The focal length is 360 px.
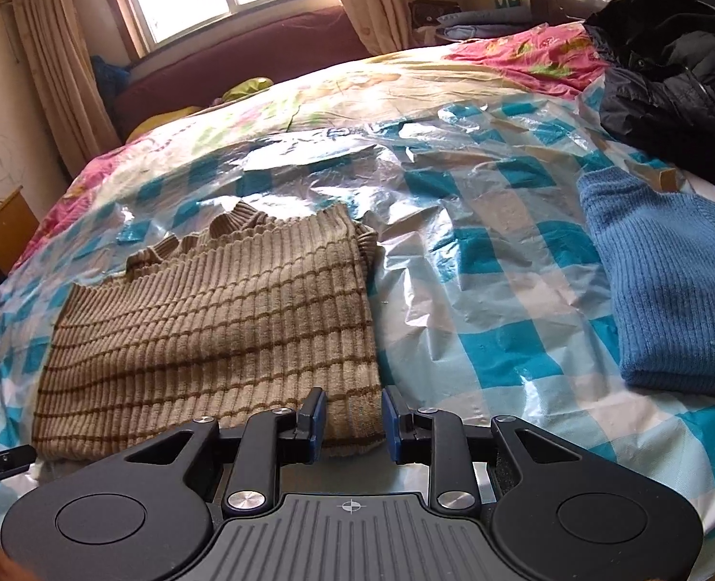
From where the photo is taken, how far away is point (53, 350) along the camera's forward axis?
0.969 ft

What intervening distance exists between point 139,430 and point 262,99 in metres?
0.988

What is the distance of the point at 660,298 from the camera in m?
0.175

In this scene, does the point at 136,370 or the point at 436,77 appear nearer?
the point at 136,370

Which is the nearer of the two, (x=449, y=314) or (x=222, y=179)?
(x=449, y=314)

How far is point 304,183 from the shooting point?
1.448 feet

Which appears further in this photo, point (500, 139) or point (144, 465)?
point (500, 139)

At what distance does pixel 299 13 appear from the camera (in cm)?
164.7

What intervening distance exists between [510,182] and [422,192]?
0.097 m

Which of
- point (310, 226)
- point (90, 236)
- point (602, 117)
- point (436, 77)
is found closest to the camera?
point (310, 226)

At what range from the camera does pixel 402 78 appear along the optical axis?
77.3 centimetres

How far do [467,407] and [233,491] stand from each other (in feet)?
0.490

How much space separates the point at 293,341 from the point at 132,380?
141 mm

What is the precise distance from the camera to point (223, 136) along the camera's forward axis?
0.736 meters

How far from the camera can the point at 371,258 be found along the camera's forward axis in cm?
31.5

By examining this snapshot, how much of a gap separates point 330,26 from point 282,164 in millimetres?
1768

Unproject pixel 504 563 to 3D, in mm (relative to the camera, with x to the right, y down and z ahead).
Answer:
(22, 39, 38)

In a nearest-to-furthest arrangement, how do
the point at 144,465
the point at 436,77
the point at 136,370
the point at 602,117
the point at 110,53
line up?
the point at 144,465 → the point at 136,370 → the point at 602,117 → the point at 436,77 → the point at 110,53

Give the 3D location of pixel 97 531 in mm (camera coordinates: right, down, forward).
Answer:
(-41, 37, 35)

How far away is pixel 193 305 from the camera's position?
0.947 ft

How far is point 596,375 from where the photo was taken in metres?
0.184

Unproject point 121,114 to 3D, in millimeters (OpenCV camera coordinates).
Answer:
(-1548, -1196, 1786)

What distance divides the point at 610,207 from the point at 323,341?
296 millimetres
